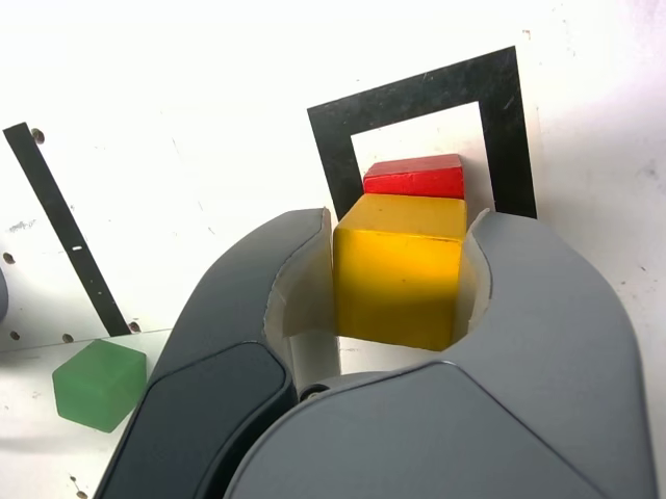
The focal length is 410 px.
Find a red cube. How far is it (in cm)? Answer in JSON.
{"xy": [433, 176], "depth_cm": 16.3}
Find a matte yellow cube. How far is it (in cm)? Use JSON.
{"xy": [396, 243], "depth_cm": 11.9}
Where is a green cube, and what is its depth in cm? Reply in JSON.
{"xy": [100, 384], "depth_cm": 25.9}
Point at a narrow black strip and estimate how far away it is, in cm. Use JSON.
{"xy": [19, 137], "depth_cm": 24.8}
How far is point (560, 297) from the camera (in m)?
0.074
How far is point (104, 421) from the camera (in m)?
0.266
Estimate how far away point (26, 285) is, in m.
0.293
